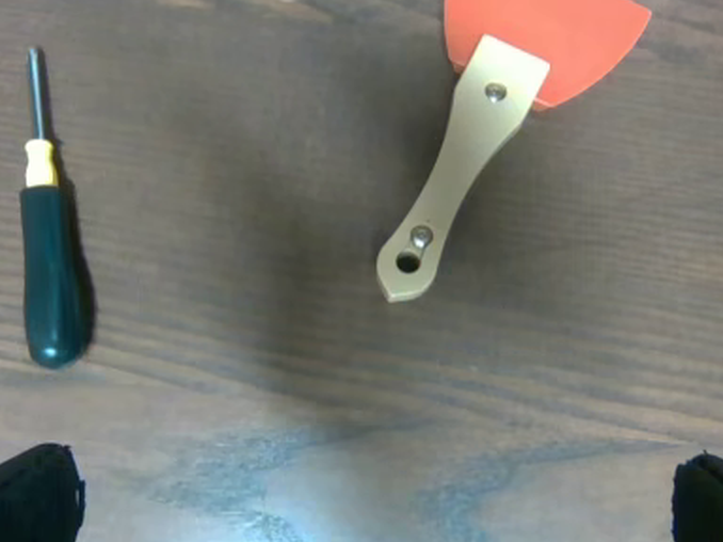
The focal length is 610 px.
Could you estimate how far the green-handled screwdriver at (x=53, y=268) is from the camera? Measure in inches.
~10.0 in.

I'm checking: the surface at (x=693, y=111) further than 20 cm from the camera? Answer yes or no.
Yes.

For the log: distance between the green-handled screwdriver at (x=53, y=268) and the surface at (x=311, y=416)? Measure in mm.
~122 mm.

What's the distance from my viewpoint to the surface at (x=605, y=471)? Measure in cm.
~25.0 cm.

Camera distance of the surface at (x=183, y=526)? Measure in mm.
~246 mm.

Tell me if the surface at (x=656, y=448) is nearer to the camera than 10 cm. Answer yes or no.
No.

